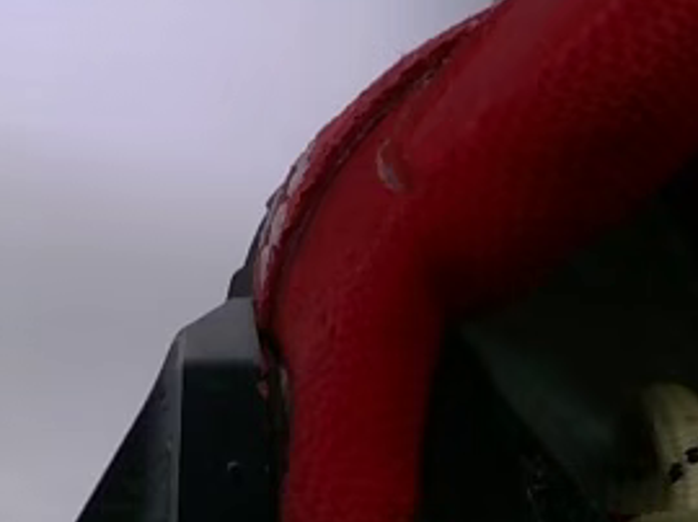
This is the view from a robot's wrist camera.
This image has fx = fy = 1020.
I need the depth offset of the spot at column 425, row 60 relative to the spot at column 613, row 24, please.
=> The spot at column 425, row 60 is farther by 2.1cm.
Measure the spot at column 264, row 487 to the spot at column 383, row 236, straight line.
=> My estimate is 1.8cm.
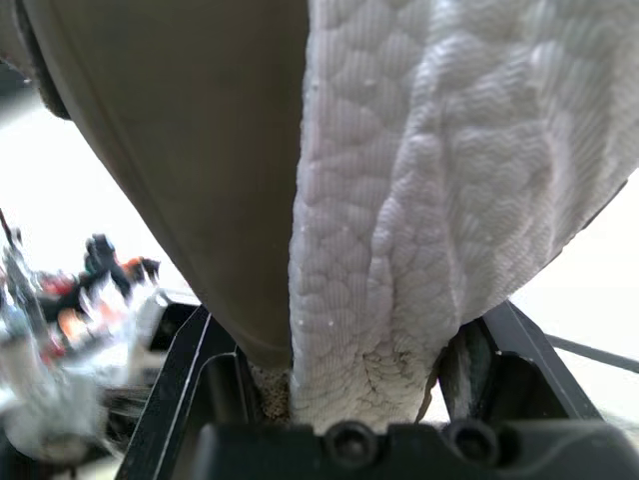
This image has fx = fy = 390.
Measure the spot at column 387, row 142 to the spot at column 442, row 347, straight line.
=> My estimate is 3.7cm.
